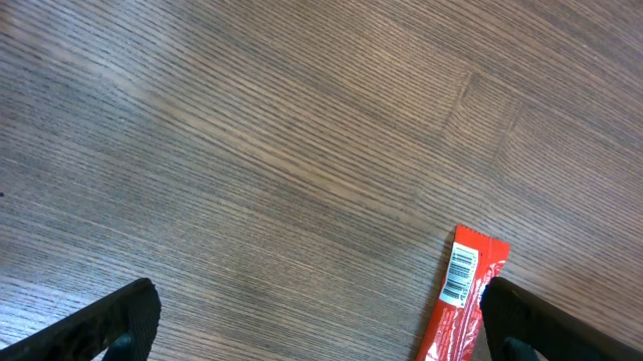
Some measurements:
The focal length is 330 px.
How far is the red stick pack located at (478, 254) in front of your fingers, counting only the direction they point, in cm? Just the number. 7.4
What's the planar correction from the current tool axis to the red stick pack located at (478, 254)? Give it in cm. 8.7 to the right and 4.4 down
